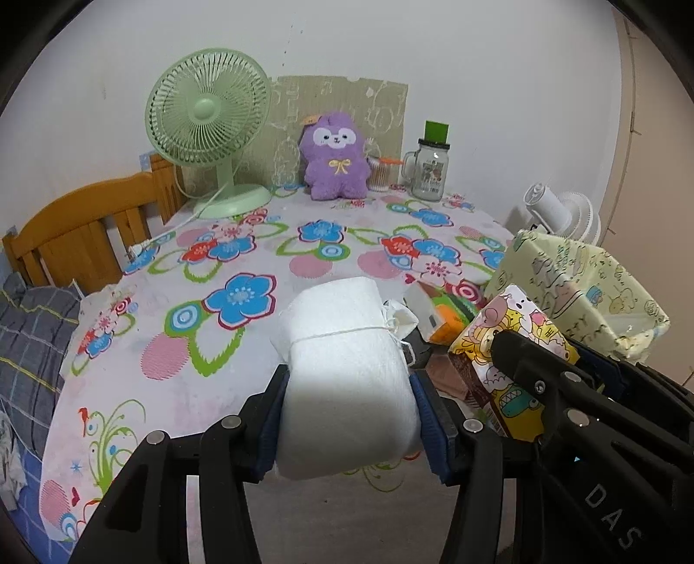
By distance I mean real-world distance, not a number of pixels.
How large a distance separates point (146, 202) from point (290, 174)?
0.385 metres

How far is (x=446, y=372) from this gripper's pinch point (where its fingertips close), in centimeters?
10.2

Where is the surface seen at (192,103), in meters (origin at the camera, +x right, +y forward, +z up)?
(-0.239, 0.266, 0.303)

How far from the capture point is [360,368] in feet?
0.330

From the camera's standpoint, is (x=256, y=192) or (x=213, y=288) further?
(x=256, y=192)

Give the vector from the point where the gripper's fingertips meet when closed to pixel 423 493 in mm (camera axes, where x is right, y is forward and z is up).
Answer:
(47, 5, -87)

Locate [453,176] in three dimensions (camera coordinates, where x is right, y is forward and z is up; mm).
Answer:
(296, 669, 365)

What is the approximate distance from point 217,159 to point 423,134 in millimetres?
506

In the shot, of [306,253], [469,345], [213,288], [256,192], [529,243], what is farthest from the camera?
[256,192]

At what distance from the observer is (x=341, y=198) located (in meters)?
0.530

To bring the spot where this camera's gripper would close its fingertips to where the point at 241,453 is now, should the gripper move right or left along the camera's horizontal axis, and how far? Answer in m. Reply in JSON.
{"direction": "left", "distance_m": 0.032}

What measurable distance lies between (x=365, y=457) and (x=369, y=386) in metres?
0.028

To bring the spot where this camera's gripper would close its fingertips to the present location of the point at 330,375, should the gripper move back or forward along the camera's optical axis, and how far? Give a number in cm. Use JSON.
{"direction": "back", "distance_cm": 3.3}

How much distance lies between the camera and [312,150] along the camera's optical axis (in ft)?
1.583

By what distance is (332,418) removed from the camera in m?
0.089

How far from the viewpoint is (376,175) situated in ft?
1.828

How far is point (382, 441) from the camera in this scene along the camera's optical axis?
89 millimetres

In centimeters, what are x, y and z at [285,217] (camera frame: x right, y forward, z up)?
(-11.2, 44.0, 14.9)

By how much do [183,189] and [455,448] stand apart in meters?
0.723

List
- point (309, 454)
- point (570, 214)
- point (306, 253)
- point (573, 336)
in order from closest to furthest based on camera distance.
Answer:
point (309, 454) → point (573, 336) → point (306, 253) → point (570, 214)

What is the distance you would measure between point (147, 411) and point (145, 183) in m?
0.586

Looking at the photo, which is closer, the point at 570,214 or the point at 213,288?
the point at 213,288

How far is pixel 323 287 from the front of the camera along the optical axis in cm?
12.9

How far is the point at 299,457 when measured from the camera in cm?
8.3

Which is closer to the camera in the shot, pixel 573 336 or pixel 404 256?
pixel 573 336

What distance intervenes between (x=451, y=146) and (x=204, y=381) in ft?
2.498

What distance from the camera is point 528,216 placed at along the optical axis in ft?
2.608
